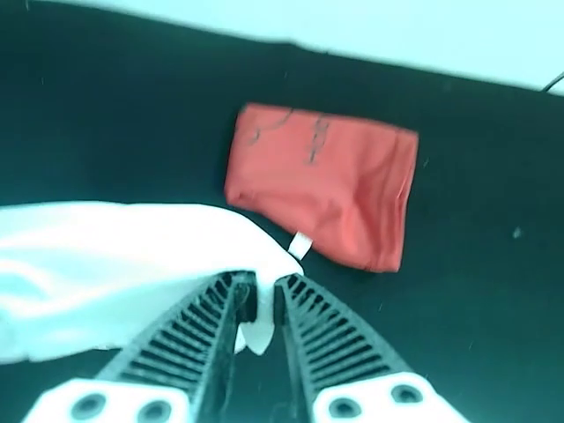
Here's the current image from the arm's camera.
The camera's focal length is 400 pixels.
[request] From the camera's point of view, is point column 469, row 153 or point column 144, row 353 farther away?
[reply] Point column 469, row 153
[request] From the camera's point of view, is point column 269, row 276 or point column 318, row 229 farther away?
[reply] Point column 318, row 229
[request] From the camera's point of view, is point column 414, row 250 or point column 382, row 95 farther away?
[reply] Point column 382, row 95
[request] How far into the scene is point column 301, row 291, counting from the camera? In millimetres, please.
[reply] 115 millimetres
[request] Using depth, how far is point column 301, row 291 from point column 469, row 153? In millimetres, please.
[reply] 376 millimetres
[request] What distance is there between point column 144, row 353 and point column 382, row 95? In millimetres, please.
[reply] 409 millimetres
